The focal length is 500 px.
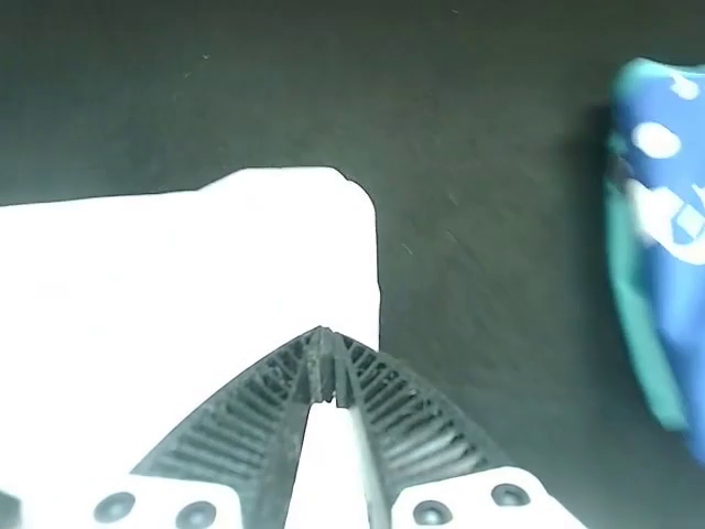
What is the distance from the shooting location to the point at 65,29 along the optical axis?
245 millimetres

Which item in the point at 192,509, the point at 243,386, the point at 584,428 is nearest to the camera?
the point at 192,509

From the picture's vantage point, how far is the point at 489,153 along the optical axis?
0.222m

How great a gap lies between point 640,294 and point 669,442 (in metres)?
0.064

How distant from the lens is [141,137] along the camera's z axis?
23.5 cm

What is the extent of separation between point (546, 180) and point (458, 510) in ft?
0.582

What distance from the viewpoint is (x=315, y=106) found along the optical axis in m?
0.231

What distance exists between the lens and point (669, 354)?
0.591 feet

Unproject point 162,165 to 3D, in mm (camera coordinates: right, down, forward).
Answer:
(-94, -46, 233)

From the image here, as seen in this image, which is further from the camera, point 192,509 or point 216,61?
point 216,61

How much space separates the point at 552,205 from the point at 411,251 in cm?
6.5

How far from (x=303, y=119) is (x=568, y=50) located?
0.125m

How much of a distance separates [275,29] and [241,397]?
19.7 centimetres

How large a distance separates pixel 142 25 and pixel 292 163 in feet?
0.339

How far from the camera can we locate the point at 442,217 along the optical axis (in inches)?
8.67

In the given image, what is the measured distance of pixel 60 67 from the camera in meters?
0.242

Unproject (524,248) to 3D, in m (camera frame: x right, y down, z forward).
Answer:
(0.070, -0.007, 0.216)

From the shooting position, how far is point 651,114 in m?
0.187

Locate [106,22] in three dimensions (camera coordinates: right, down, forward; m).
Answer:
(-0.126, -0.119, 0.244)

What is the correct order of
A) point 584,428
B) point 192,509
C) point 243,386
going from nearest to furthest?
point 192,509 < point 243,386 < point 584,428

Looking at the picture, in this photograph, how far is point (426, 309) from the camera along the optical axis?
0.707 feet

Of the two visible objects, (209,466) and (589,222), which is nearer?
(209,466)

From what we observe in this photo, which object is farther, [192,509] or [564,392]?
[564,392]
